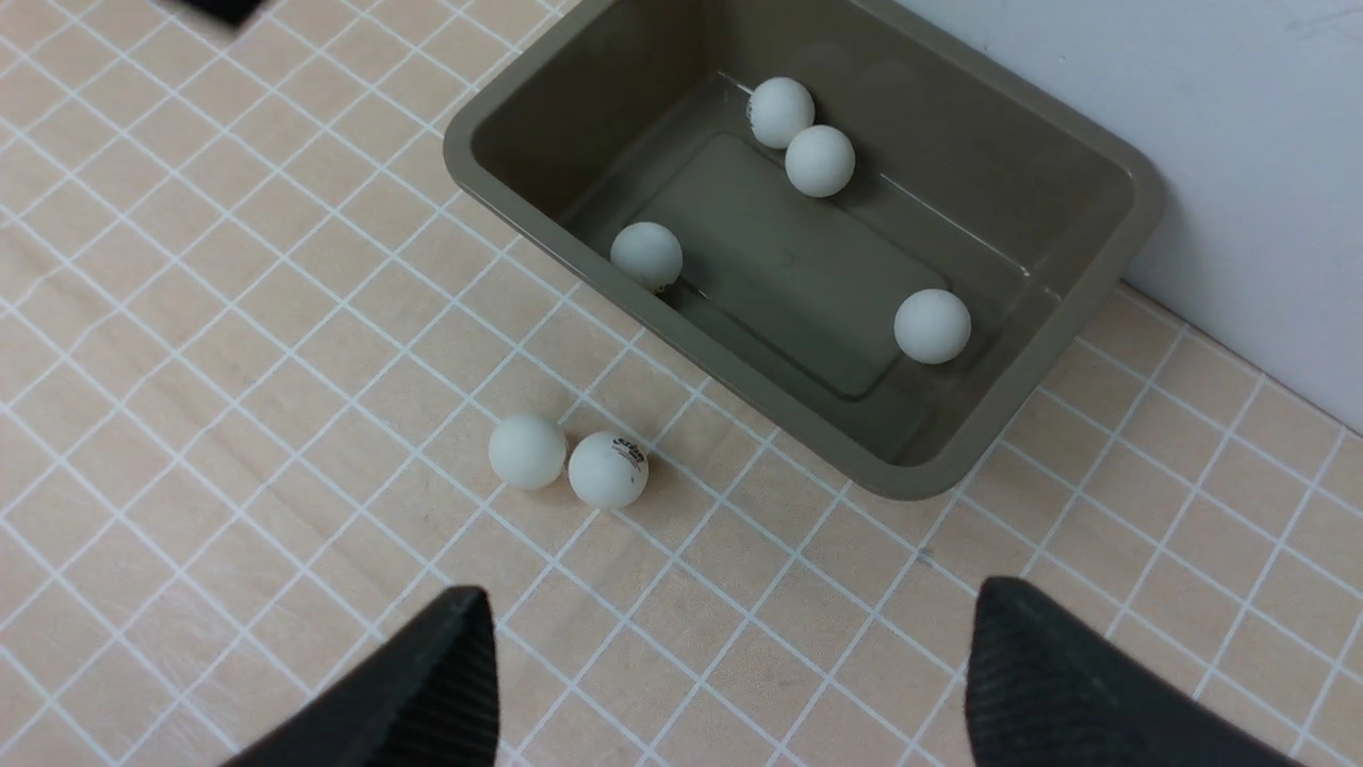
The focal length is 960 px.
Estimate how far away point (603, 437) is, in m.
0.483
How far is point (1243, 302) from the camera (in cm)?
52.0
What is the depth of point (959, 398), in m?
0.509
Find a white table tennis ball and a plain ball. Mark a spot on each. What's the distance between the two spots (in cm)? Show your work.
White table tennis ball: at (934, 315), depth: about 51.3 cm
Plain ball: at (821, 156), depth: about 54.9 cm
Offset in the image plane: about 10.9 cm
Depth offset = 54.9 - 51.3 = 3.6 cm
Distance = sqrt(offset in the image plane^2 + depth offset^2) = sqrt(10.9^2 + 3.6^2) = 11.5 cm
